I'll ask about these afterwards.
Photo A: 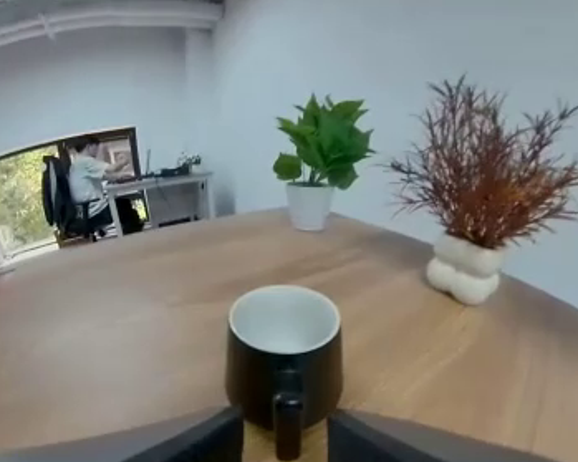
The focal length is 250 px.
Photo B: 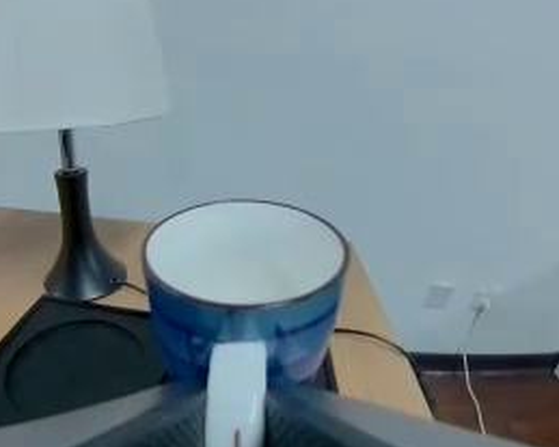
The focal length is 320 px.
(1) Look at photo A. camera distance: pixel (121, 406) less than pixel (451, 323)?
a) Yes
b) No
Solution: a
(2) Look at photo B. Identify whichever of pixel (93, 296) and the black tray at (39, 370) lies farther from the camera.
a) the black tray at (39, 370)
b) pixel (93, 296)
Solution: b
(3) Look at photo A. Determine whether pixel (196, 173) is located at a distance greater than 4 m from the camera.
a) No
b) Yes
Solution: a
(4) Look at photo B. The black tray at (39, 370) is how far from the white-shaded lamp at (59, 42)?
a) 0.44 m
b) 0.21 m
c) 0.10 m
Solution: b
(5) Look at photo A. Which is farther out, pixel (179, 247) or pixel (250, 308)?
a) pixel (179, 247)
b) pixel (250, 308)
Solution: a
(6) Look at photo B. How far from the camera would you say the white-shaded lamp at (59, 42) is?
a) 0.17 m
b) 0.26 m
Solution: a
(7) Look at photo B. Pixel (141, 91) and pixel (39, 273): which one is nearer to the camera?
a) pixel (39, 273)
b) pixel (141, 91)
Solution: b
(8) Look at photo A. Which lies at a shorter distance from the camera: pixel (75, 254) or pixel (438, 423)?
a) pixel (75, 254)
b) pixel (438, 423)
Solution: b
